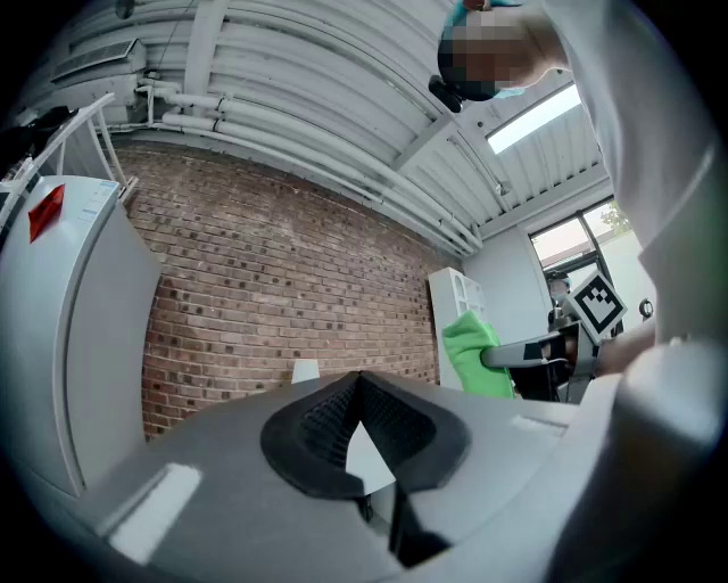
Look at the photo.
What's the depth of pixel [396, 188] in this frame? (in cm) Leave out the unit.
164.9

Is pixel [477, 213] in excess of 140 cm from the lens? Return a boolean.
True

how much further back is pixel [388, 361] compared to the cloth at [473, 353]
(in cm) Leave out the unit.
107.6

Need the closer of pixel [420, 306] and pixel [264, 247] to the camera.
pixel [264, 247]

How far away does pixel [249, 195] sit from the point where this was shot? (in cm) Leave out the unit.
101.9

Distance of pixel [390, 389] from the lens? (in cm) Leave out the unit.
8.2

